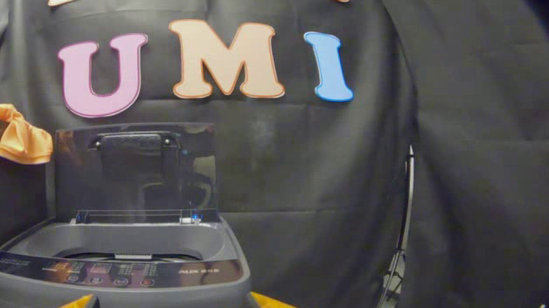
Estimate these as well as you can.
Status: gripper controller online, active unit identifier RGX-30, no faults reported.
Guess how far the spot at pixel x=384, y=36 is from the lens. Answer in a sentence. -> The spot at pixel x=384, y=36 appears at a camera distance of 102.1 cm.
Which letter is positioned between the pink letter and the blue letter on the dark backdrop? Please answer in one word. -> M
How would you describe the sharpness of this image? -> The image is somewhat soft, with fine details such as the small panel markings appearing blurred.
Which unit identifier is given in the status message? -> RGX-30
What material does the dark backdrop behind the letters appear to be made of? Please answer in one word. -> Fabric
